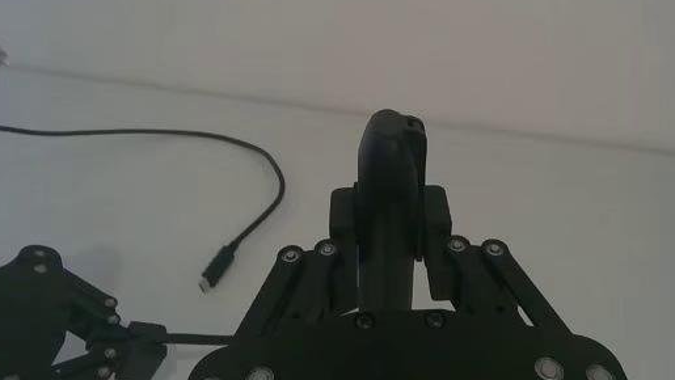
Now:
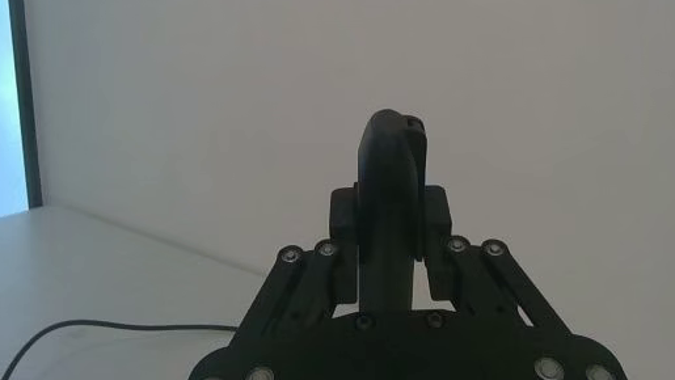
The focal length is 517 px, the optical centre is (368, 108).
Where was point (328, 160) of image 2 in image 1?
out of view
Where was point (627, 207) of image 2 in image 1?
out of view
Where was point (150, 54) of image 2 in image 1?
out of view
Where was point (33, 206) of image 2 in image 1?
out of view
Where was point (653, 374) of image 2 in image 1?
[537, 116]
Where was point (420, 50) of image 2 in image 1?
out of view
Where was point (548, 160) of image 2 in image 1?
out of view
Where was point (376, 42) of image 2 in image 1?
out of view
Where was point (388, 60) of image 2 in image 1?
out of view
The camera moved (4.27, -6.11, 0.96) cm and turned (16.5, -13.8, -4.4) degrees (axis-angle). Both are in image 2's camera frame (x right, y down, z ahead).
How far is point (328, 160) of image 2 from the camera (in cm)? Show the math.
Match in image 1: out of view, so can't triangulate
Estimated depth ≈ 59.2 cm
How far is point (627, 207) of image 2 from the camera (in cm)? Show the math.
Match in image 1: out of view, so can't triangulate
Estimated depth ≈ 44.1 cm
